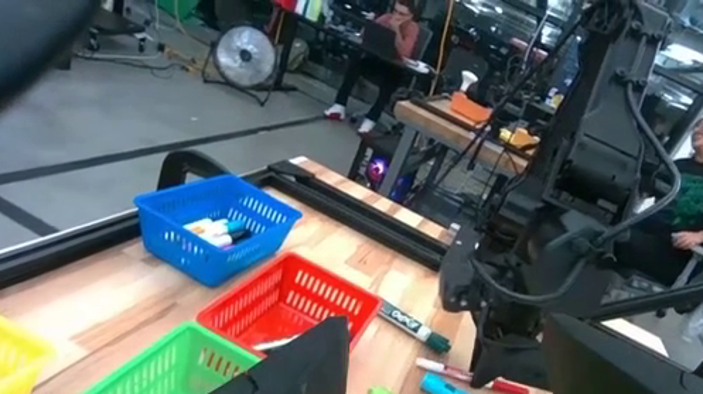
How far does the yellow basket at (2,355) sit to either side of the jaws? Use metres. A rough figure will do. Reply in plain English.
Taken left-right from the claw, the yellow basket at (2,355) is located 0.26 metres left.

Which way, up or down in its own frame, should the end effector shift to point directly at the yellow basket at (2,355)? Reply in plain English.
To aim directly at the yellow basket at (2,355), the end effector must shift, in its own frame, down.

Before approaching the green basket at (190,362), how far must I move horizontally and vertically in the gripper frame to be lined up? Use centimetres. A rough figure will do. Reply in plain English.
To center the green basket at (190,362) on the tool axis, the gripper moves 17 centimetres left and 13 centimetres down.

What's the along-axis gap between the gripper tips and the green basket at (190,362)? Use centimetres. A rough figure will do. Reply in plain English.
Along the gripper's pointing direction, the green basket at (190,362) lies ahead of the fingertips by 20 centimetres.

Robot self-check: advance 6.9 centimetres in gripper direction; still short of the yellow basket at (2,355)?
yes

